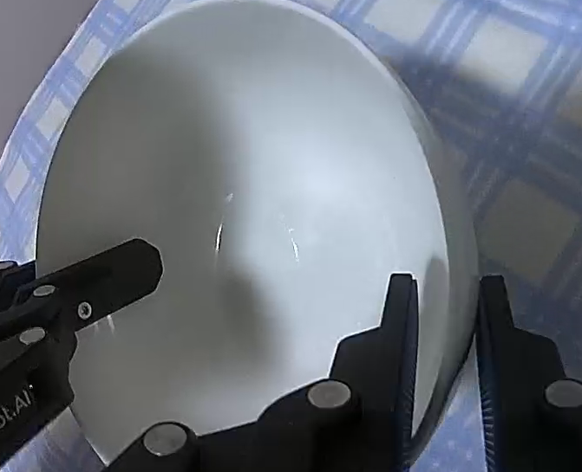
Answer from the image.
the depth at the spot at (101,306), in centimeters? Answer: 16.0
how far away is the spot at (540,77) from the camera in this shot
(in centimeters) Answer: 18.0
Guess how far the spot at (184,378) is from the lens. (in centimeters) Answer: 17.7
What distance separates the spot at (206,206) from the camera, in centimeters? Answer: 18.6
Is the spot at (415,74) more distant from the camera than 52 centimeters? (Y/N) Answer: N
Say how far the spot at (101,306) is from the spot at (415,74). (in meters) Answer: 0.151
